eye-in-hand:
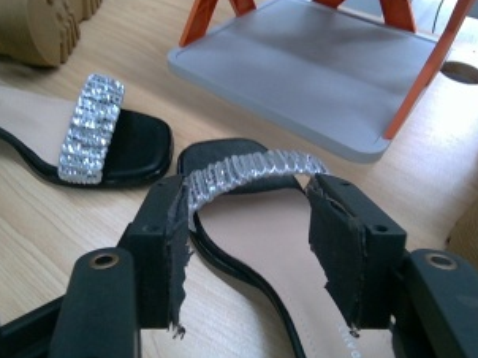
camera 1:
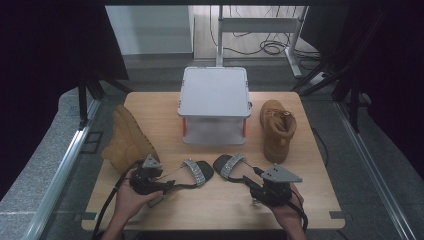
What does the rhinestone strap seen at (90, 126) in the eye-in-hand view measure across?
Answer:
Approximately 0.030 m.
